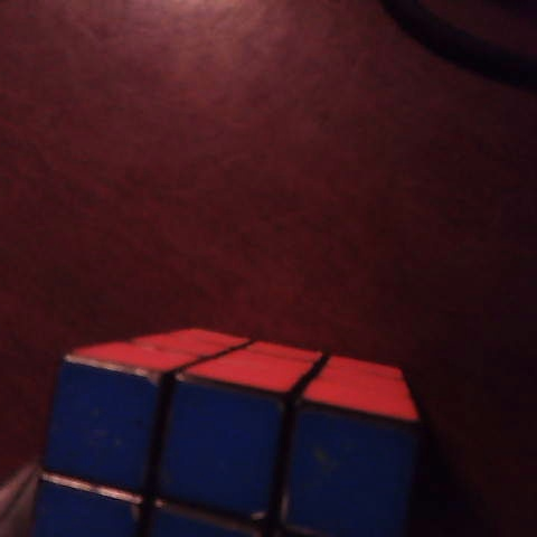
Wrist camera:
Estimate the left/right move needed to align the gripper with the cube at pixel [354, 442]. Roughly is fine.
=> Around 0.02 m right.
